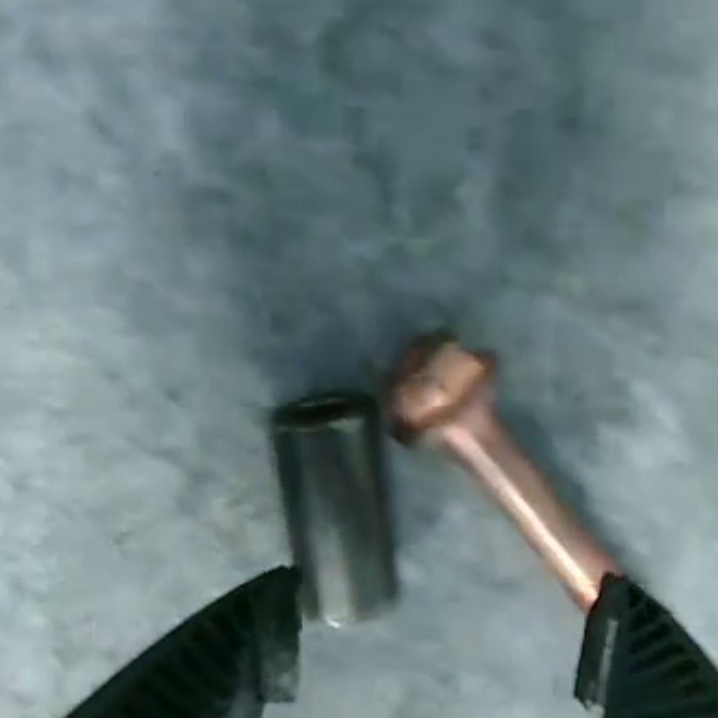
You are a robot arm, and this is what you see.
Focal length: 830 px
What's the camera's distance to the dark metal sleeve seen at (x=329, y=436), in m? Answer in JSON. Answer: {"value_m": 0.13}
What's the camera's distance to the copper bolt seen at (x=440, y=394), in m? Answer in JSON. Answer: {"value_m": 0.12}
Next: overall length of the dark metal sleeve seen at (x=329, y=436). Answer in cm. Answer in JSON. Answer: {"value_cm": 4}
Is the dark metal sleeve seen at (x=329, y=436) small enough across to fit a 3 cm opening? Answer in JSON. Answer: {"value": true}
